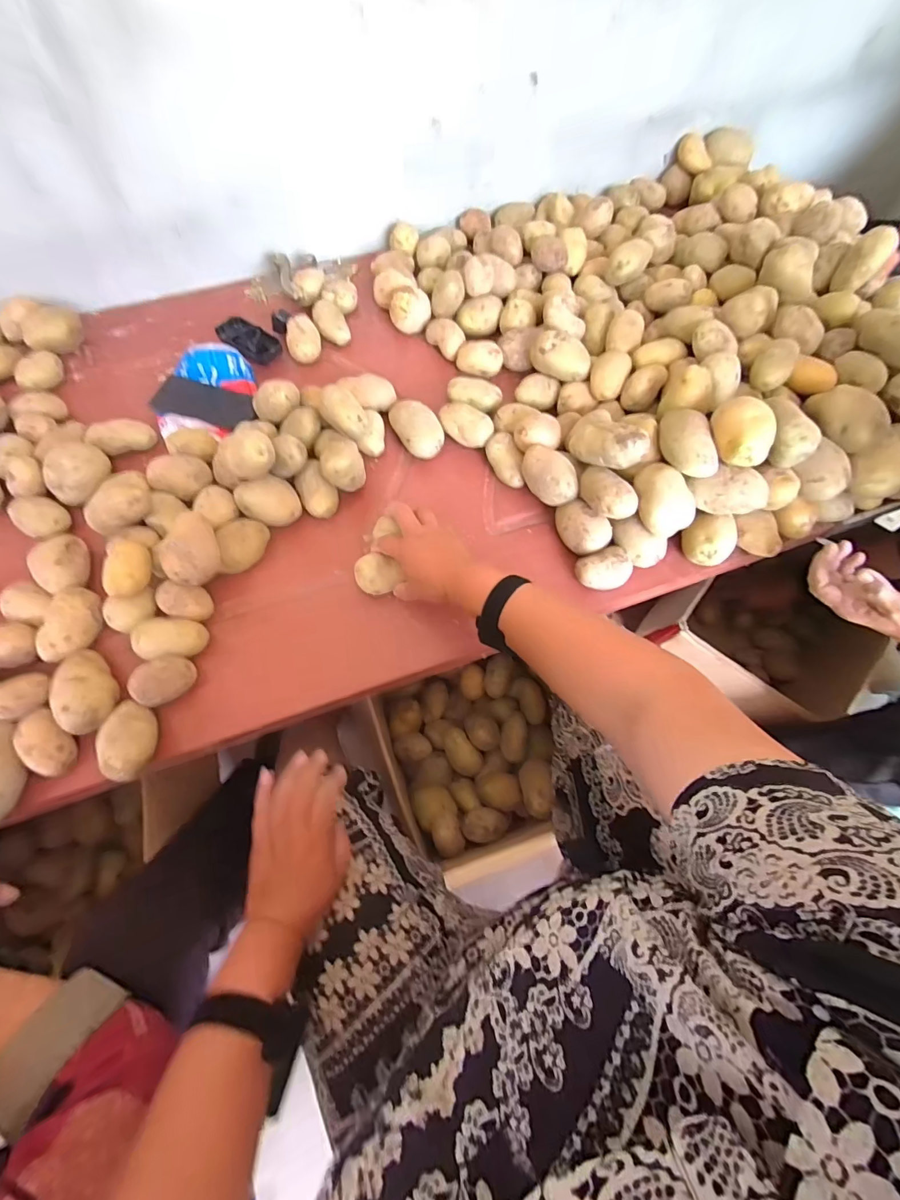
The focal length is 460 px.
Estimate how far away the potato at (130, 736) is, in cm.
48.8
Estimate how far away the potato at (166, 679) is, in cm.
51.5
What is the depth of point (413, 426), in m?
0.634
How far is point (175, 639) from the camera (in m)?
0.512
